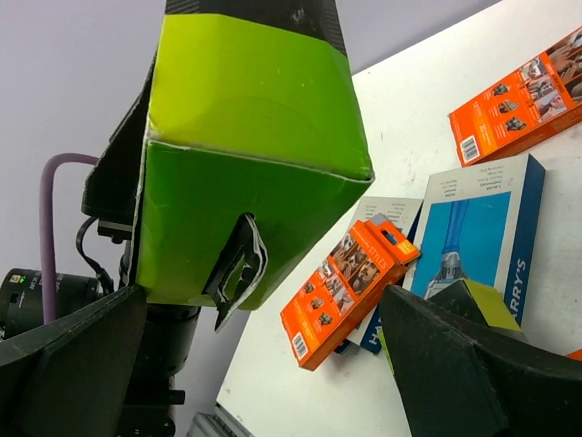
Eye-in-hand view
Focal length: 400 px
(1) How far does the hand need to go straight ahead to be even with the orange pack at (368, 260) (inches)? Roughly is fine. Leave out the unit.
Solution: 8
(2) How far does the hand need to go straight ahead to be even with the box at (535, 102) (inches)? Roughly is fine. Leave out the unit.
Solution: 11
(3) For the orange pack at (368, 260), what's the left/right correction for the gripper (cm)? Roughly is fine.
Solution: right by 13
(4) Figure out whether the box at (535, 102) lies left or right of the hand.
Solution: right
